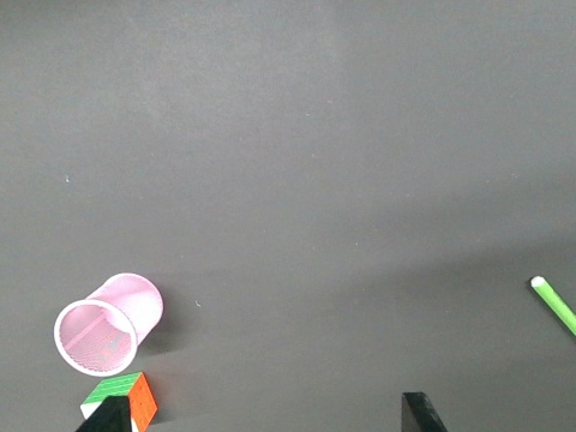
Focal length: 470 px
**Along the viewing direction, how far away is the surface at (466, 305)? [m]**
0.54 meters.

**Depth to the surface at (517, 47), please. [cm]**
48 centimeters.

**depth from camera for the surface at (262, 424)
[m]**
0.61 meters.

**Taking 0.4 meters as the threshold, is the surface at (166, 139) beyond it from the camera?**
Yep.

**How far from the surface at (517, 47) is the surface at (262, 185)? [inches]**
12 inches.

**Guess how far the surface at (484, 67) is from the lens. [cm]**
49 centimeters.

